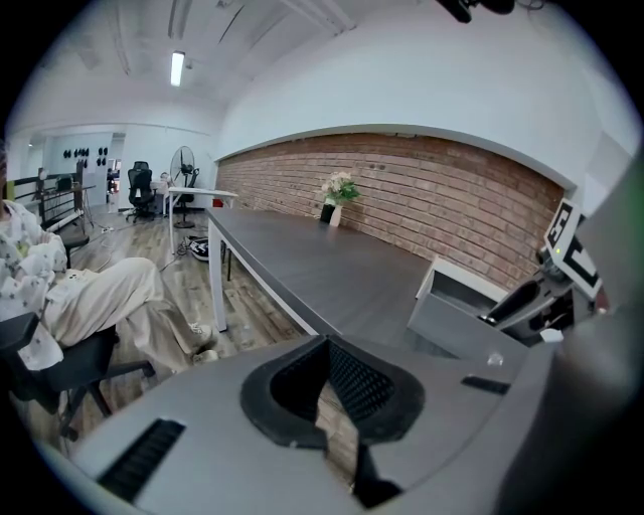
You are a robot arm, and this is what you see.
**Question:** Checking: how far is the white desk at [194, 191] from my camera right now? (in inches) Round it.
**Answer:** Close to 52 inches.

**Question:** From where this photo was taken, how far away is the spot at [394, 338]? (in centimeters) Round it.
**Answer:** Looks like 16 centimeters.

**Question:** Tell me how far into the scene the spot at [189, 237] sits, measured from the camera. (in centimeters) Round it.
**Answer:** It's about 163 centimeters away.

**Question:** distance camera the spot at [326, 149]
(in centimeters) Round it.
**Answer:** 108 centimeters from the camera.

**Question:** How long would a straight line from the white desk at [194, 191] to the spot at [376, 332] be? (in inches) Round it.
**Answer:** roughly 81 inches

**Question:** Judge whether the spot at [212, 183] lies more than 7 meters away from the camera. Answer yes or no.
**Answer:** no

